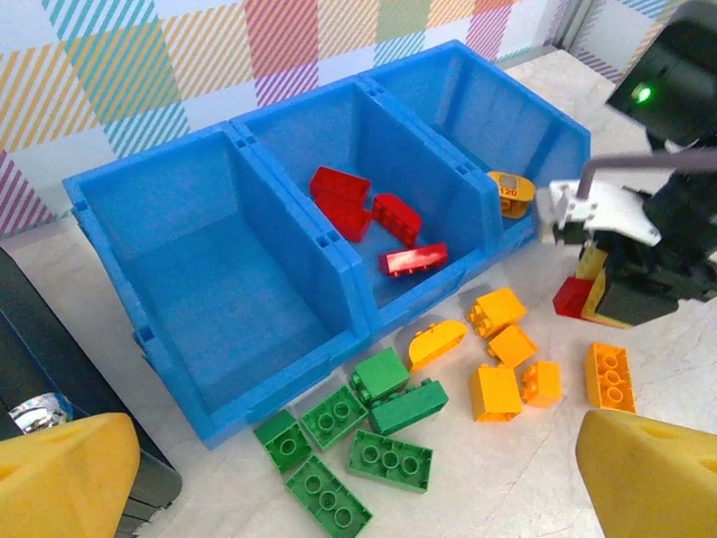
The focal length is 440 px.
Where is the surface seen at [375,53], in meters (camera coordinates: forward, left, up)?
(0.593, -0.032, 0.294)

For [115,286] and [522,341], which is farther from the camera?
[522,341]

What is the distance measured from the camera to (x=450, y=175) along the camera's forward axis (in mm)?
409

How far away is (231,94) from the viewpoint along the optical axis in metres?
0.514

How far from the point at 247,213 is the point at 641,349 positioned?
0.430 meters

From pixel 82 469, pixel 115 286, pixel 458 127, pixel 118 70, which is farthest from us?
pixel 458 127

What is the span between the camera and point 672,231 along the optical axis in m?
0.296

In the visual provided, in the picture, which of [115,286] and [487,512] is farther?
[487,512]

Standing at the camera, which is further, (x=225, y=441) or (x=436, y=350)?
(x=436, y=350)

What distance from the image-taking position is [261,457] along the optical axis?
358mm

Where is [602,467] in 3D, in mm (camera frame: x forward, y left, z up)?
(85, -49, -38)

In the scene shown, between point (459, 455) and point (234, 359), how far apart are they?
0.704ft

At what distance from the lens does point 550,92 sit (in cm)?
68.4

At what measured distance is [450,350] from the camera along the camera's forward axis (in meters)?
0.425

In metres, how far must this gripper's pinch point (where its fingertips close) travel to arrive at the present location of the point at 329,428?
0.278

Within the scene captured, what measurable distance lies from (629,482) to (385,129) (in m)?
0.425

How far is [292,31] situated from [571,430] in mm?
506

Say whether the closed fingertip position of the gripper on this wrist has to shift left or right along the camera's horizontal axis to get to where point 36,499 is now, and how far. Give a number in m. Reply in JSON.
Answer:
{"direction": "left", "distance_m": 0.048}

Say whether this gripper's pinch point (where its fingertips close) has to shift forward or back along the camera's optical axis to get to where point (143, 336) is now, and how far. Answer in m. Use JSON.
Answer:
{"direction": "forward", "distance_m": 0.204}

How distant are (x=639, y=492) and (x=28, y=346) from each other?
0.746 ft

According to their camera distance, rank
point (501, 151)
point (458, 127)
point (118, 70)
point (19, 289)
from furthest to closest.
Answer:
point (458, 127) > point (501, 151) > point (118, 70) > point (19, 289)

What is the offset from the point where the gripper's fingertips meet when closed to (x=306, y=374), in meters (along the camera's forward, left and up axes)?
(0.259, 0.037, -0.048)

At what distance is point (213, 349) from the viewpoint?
1.333 ft

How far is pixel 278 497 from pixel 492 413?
18.5 centimetres

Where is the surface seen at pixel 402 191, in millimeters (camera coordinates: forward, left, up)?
(486, -56, 87)

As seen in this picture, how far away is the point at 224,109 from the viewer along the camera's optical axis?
52.3cm

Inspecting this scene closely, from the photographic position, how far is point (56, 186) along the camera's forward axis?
47.2 centimetres
